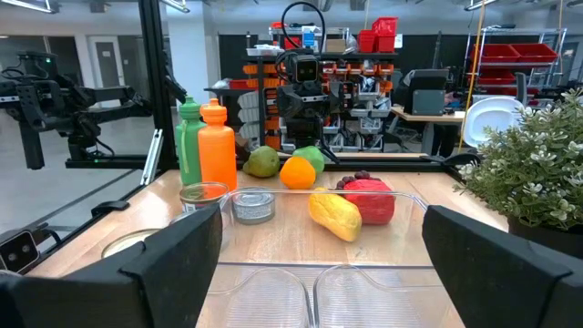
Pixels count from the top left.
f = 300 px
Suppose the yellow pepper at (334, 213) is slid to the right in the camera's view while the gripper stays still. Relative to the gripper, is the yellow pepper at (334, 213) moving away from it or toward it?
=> away from it
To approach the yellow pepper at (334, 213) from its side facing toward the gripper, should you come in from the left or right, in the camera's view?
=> left
